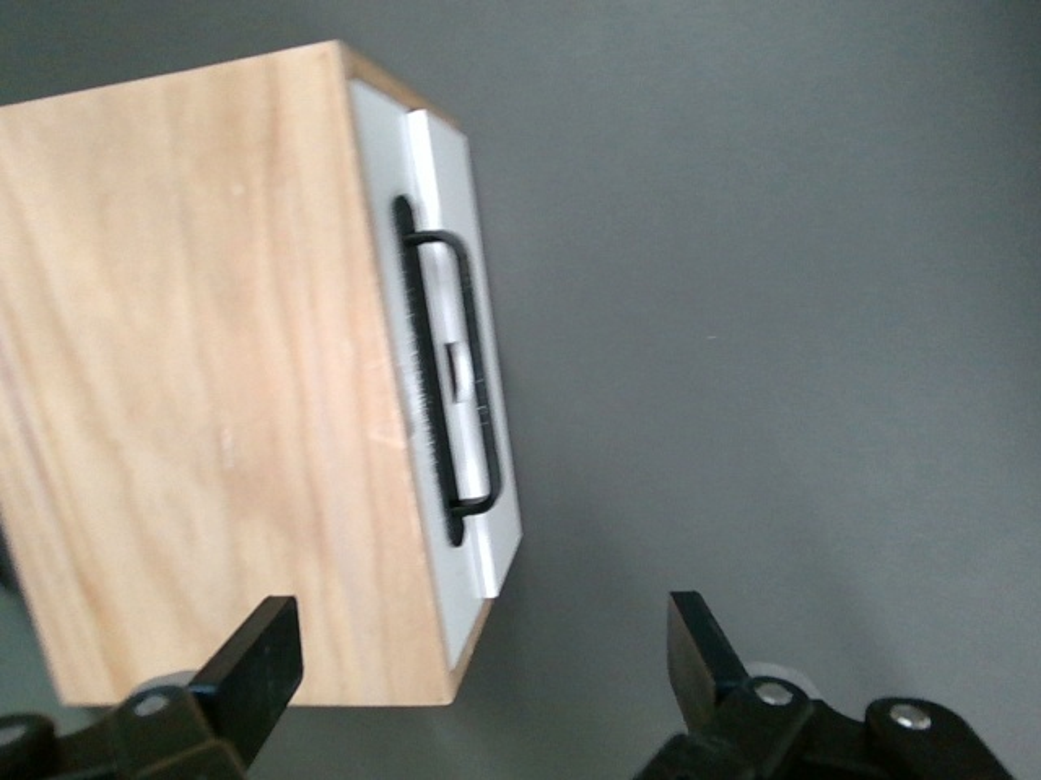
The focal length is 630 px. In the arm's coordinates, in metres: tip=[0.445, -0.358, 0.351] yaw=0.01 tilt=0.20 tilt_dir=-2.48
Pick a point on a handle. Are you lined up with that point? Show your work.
Handle: pixel (448, 374)
Where the gripper would land: (582, 383)
Offset right in the picture: about -0.074 m
Offset up in the picture: about 0.029 m
Picture right, in the arm's axes = (cos(yaw), sin(yaw)) = (cos(0.01), sin(0.01)) = (1.000, 0.010)
Picture up, in the arm's axes = (-sin(yaw), cos(yaw)) = (-0.010, 1.000)
Move = offset right * picture right + offset up * picture up = -0.074 * (1.000, 0.010) + 0.029 * (-0.010, 1.000) = (-0.074, 0.028) m
New position = tip + move = (0.445, -0.358) + (-0.074, 0.028) = (0.371, -0.330) m
Length of the move = sqrt((-0.074)^2 + 0.028^2) = 0.079 m
Lined up (within 0.02 m)? 0.079 >= 0.02, so no
